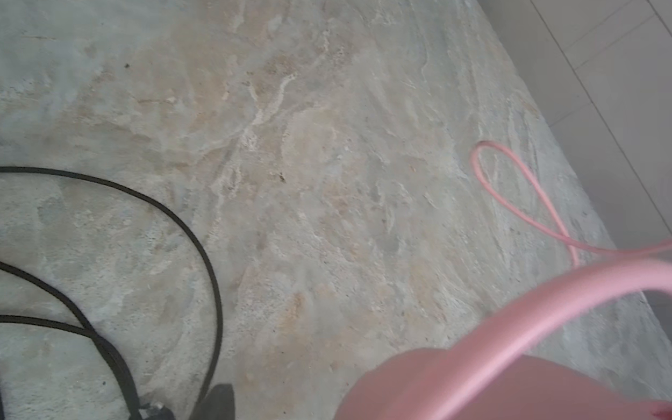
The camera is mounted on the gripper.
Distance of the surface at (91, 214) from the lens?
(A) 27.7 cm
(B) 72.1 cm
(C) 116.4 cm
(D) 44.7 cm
(A)
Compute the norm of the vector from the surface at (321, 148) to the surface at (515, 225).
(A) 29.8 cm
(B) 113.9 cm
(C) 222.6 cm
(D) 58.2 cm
(A)
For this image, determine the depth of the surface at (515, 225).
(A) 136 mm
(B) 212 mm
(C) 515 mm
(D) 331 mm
(C)
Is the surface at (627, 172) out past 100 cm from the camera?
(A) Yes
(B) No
(B)
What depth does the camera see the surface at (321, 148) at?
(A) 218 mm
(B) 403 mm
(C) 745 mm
(B)
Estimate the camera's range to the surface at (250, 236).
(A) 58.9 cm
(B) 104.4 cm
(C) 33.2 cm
(C)
